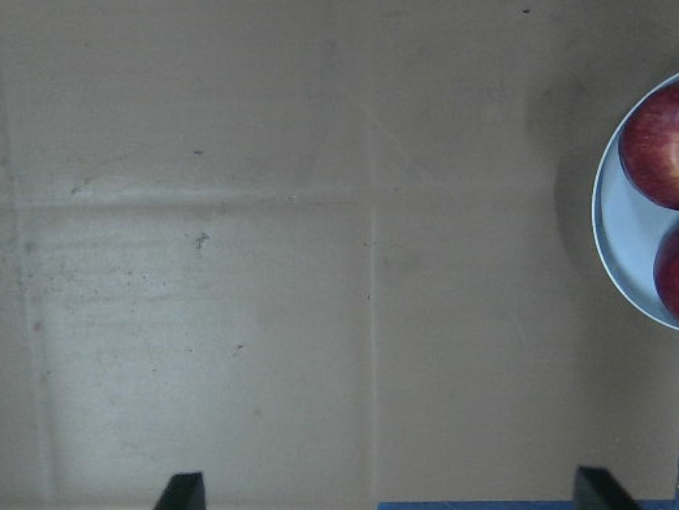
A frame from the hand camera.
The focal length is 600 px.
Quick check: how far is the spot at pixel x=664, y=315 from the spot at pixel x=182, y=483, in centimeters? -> 36.7 centimeters
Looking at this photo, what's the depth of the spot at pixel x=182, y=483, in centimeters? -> 13.7 centimeters
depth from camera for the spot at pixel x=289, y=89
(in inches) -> 16.1 inches
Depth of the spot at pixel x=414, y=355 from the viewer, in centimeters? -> 43.1 centimeters
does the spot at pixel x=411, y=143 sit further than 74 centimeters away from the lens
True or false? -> false
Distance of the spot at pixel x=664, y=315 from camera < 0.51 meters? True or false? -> true
